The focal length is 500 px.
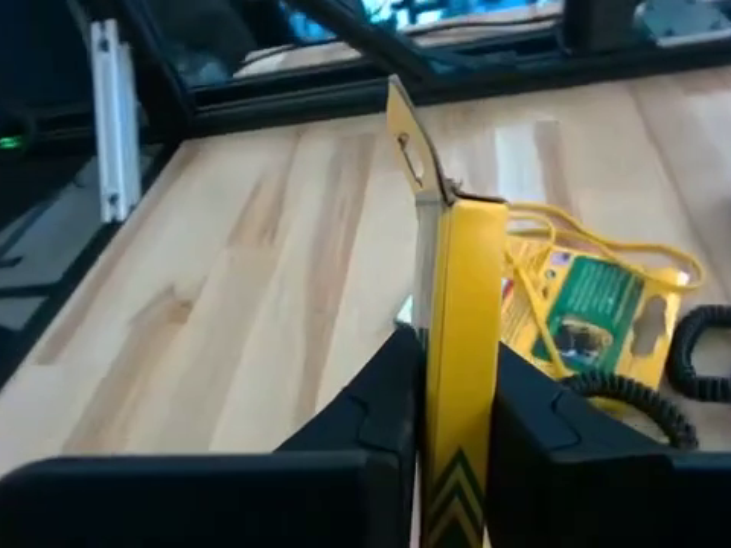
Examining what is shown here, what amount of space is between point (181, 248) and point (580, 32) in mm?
321

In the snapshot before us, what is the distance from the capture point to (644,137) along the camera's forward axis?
29.9 cm

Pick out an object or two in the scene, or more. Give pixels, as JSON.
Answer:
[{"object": "black coiled ring", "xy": [722, 358]}]

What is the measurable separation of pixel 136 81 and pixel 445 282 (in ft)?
1.364

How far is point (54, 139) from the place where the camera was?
490 mm

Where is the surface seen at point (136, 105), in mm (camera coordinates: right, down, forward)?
(-182, -135, 406)

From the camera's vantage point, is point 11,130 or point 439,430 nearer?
point 439,430

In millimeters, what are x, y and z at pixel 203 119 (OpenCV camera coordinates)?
(-140, -135, 440)

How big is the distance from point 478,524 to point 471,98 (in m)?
0.360

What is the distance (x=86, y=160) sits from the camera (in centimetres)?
47.2

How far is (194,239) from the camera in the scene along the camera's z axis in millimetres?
342

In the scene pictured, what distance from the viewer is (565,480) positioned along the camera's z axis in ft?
0.176

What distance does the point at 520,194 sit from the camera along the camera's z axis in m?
0.292

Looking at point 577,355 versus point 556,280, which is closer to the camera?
point 577,355

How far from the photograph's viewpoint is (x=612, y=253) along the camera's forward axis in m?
0.235

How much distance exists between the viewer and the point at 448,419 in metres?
0.075

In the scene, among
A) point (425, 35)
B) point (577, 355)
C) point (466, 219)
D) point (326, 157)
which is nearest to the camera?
point (466, 219)

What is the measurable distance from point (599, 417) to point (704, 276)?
19.7 cm
